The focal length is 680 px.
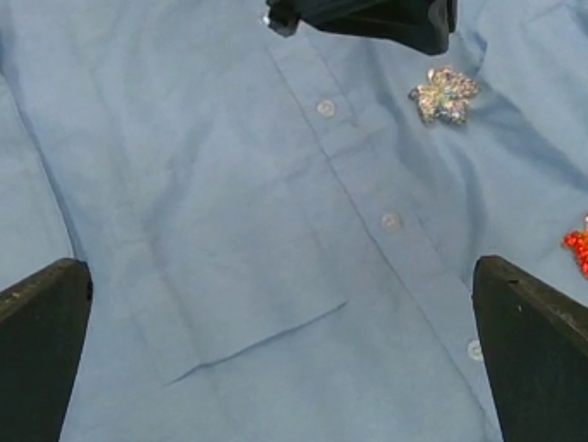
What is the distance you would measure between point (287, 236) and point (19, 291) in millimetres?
285

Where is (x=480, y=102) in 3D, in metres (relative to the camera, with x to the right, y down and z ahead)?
(0.120, -0.076, 0.429)

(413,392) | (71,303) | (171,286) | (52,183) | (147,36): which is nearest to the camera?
(71,303)

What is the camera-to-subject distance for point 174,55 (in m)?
0.459

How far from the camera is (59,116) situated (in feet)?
1.464

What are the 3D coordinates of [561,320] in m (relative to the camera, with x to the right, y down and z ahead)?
(0.041, 0.015, 0.104)

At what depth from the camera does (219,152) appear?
430 millimetres

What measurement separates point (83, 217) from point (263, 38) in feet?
0.557

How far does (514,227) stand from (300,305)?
0.135 m

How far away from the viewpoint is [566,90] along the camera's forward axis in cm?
42.3

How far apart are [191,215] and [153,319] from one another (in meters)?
0.066

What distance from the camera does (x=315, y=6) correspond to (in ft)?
0.891

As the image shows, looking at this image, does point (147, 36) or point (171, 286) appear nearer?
point (171, 286)

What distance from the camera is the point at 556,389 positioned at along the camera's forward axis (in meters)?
0.102

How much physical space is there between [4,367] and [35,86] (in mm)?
388

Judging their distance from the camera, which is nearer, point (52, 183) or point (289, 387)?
point (289, 387)

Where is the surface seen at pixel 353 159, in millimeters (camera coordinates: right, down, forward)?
(37, -39, 423)

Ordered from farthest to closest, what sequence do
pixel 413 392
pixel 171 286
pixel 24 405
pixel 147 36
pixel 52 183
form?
pixel 147 36 > pixel 52 183 > pixel 171 286 > pixel 413 392 > pixel 24 405

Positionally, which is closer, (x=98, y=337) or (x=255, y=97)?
(x=98, y=337)

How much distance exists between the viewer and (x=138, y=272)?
0.401 m

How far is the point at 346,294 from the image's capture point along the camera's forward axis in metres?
0.390

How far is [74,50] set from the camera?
467mm

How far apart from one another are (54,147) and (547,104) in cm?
31.9
